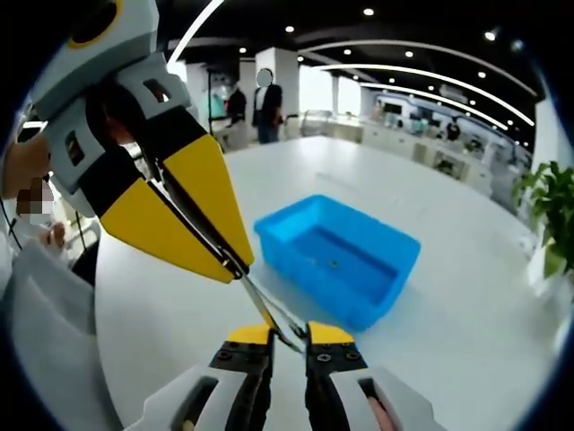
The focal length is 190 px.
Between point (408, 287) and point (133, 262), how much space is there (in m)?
0.416

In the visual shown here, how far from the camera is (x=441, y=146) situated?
1.725m

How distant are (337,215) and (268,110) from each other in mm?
2465

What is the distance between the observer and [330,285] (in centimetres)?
17.4

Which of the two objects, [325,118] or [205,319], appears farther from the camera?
[325,118]

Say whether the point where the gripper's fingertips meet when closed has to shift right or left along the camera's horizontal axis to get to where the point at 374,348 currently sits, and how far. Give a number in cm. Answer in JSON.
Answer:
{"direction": "right", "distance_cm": 8.0}

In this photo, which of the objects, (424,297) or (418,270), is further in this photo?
(418,270)

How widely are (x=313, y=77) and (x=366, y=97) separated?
1.701 metres

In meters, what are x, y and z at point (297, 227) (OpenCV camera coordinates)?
(0.012, -0.003, 0.274)

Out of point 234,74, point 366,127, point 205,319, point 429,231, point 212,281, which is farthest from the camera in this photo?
point 366,127

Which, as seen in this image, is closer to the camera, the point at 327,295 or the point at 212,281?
the point at 327,295

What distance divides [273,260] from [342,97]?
5.625 meters

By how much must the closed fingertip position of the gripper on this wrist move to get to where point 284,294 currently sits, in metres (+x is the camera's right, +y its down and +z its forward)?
(-0.009, 0.011, 0.082)

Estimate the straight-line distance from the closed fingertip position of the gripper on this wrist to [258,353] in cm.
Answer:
5.9

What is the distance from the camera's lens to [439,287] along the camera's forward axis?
19.6 centimetres

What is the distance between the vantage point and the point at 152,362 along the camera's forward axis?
0.122m

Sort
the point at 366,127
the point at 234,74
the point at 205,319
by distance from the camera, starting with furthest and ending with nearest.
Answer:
1. the point at 366,127
2. the point at 234,74
3. the point at 205,319

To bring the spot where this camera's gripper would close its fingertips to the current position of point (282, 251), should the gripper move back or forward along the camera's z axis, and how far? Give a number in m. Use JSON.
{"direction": "forward", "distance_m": 0.080}

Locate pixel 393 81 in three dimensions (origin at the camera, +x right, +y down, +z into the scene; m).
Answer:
(2.850, -4.061, 3.420)

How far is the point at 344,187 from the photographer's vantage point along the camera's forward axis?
442 mm

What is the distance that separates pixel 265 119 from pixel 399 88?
13.843 ft

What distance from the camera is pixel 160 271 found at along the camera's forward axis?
22.7 cm

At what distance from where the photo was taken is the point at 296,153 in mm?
710

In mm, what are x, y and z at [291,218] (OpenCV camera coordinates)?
(3, -15, 257)

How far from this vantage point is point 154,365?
121mm

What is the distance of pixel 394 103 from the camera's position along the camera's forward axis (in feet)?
11.955

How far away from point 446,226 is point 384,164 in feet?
1.324
